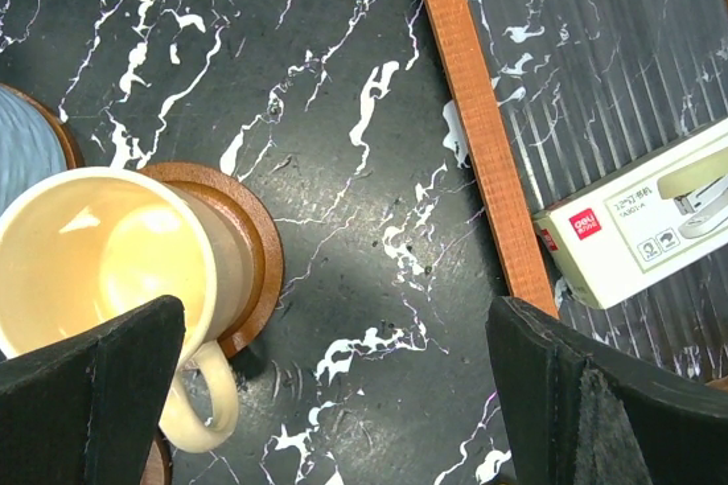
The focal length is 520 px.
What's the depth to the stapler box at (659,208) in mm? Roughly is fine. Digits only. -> 254
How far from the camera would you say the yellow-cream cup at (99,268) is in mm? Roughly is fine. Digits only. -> 236
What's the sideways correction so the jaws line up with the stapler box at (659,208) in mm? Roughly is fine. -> 156 right
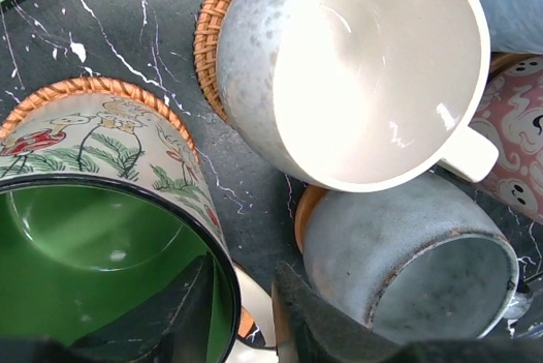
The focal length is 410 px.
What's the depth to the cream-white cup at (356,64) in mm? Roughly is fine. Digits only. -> 196
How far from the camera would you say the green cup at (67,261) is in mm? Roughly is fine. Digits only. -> 204
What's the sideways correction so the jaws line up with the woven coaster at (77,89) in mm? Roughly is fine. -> 80 left
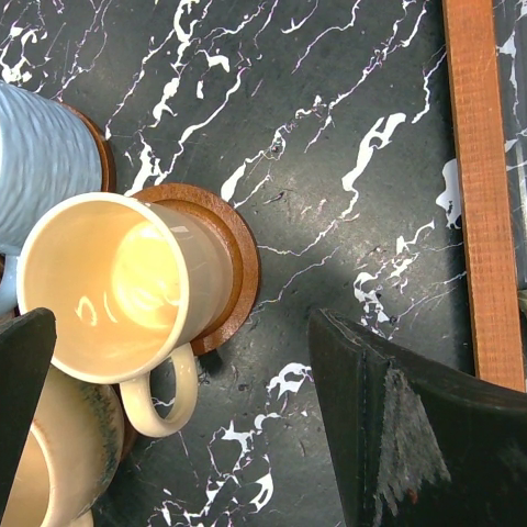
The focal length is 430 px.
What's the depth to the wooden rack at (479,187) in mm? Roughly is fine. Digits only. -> 215
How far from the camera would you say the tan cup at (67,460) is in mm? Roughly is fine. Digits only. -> 208
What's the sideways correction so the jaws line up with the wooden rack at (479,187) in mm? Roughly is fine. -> 148 right
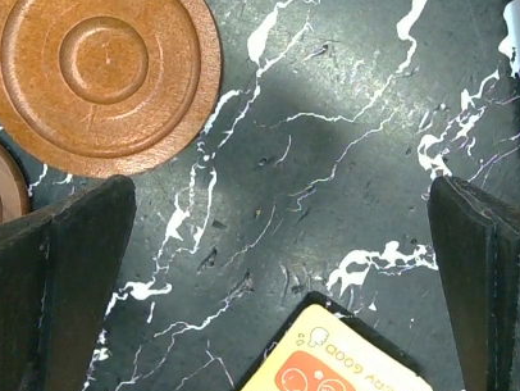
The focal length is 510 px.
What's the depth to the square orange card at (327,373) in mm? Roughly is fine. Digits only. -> 250
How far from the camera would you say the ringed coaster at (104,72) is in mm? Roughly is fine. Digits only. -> 234
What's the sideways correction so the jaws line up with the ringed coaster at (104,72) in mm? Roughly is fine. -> 86 left
